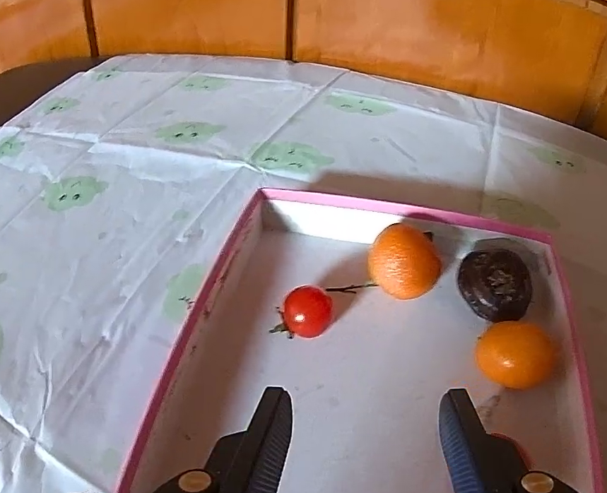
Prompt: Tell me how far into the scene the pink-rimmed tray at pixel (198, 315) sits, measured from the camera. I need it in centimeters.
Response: The pink-rimmed tray at pixel (198, 315) sits about 20.1 centimeters away.

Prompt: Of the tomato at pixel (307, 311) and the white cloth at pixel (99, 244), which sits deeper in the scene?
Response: It's the white cloth.

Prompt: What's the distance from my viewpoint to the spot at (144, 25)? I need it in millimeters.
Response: Looks like 576 millimeters.

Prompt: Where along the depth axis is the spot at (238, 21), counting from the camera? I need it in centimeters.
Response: The camera is 52.4 centimeters from the spot at (238, 21).

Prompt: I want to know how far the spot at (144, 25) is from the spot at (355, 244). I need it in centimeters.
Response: About 53.9 centimeters, straight-line.

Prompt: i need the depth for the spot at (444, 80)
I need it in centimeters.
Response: Close to 47.5 centimeters.

